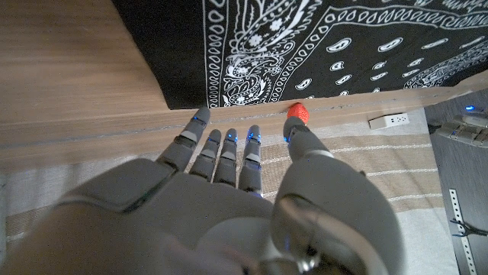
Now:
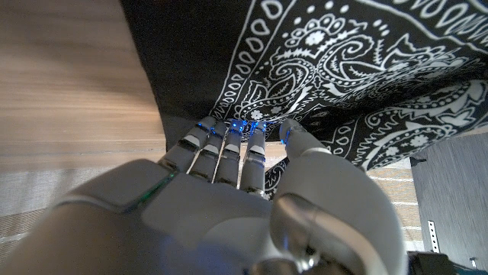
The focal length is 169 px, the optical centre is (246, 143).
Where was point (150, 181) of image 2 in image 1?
on the gripper
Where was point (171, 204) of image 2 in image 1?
on the gripper
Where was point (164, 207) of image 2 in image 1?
on the gripper
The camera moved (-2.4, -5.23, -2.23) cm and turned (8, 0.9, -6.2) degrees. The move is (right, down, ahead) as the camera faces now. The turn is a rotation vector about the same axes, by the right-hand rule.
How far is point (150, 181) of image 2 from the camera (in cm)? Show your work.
Match in image 1: it moves with the camera, so can't triangulate
Depth ≈ 6.5 cm
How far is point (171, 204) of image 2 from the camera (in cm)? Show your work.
Match in image 1: it moves with the camera, so can't triangulate
Depth ≈ 6.0 cm
